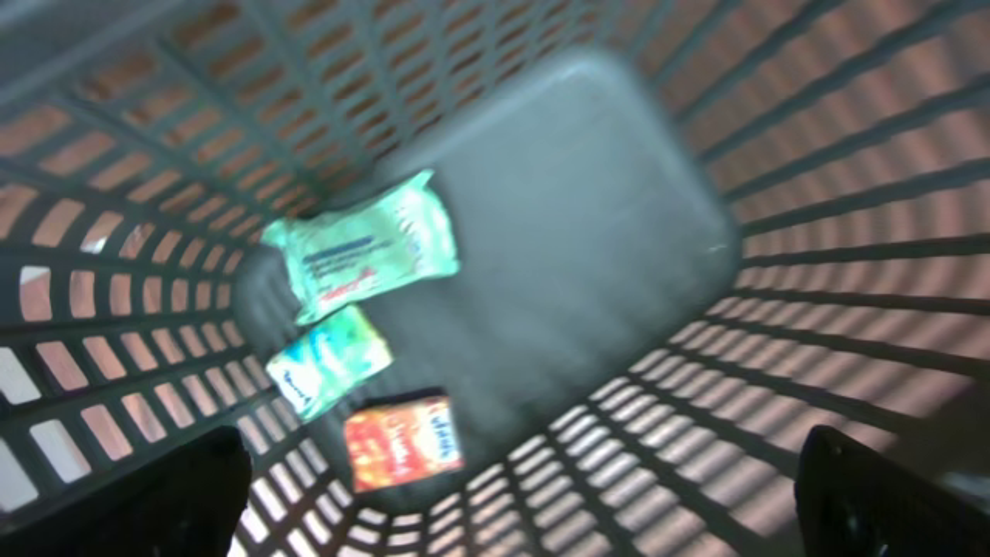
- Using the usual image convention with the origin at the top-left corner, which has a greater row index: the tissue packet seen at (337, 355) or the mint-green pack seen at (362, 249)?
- The tissue packet
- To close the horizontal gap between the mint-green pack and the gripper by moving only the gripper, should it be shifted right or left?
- Left
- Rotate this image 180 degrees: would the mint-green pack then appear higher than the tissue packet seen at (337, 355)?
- No
